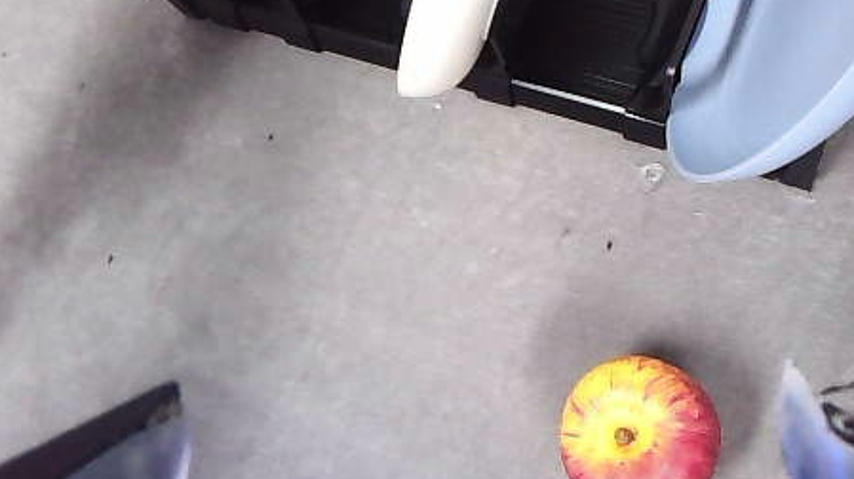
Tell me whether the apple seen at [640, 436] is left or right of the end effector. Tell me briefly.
Right, no doubt.
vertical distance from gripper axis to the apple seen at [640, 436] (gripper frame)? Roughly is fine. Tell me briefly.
Nudge it 14 centimetres down.
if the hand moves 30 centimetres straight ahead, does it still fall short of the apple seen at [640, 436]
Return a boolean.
False
